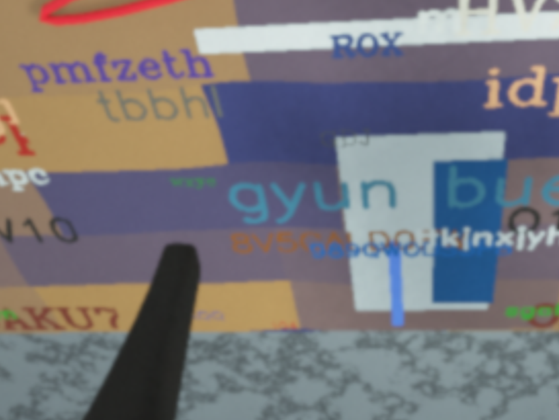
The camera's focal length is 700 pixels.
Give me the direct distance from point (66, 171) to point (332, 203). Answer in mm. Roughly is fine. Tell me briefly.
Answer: Roughly 120 mm.
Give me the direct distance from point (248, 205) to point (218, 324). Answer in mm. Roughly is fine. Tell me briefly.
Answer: Roughly 99 mm.
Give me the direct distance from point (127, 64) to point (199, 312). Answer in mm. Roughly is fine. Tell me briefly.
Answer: Roughly 161 mm.
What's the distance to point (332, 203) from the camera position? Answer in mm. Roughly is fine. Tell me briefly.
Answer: Somewhere near 315 mm.
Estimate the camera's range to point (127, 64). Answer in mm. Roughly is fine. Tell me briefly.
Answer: Close to 273 mm.
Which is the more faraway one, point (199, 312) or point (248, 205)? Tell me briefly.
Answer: Looks like point (199, 312).
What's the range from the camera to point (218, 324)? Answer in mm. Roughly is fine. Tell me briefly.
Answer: Maybe 394 mm.
